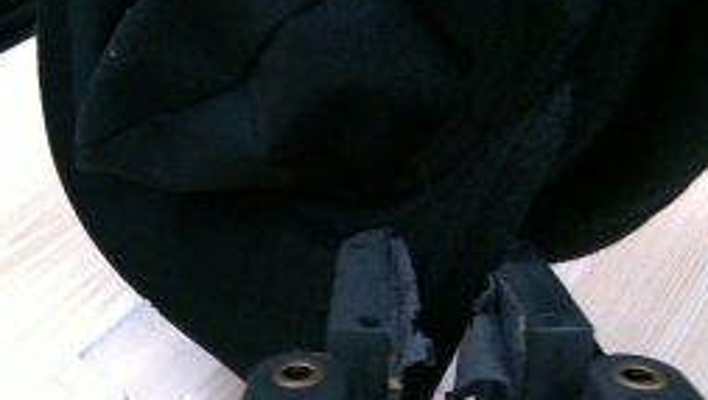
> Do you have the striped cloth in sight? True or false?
false
> Looking at this photo, would you say the cloth at x=351, y=85 is nearer to the camera than the point at x=597, y=43? True or false? Answer 'NOT_FOUND' if you can't see it.
false
